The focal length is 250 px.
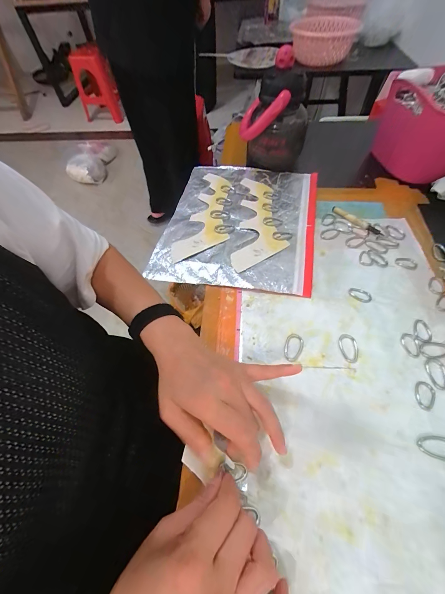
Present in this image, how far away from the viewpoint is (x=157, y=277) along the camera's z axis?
38.7 cm

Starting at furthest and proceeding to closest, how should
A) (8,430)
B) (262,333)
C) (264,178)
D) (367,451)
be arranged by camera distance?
1. (264,178)
2. (262,333)
3. (367,451)
4. (8,430)

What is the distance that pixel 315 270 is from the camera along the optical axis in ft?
1.194

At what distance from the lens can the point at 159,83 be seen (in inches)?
39.97

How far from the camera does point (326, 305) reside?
32.9 centimetres

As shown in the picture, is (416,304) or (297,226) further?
(297,226)

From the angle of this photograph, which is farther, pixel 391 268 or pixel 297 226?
pixel 297 226

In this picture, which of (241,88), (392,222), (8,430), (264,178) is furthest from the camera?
(241,88)

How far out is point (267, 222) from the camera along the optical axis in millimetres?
419

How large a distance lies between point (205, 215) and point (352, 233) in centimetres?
24.8

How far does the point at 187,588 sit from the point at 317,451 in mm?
150

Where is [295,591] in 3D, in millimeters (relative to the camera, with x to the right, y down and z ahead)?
(56, 226, 191)

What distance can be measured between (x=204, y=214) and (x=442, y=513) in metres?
0.463

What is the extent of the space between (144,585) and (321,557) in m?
0.140

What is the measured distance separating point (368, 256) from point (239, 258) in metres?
0.195

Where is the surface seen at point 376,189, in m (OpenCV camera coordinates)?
(0.289, -0.202, 0.466)

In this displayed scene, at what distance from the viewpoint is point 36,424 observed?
0.696 feet

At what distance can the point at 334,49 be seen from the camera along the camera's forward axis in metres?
0.797

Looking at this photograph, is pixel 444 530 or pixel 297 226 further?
pixel 297 226

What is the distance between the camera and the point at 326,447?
0.245 metres

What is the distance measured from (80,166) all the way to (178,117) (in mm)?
1138

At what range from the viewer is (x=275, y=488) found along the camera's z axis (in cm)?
22.8

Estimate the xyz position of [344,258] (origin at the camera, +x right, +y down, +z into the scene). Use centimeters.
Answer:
(18.5, -5.8, 37.5)
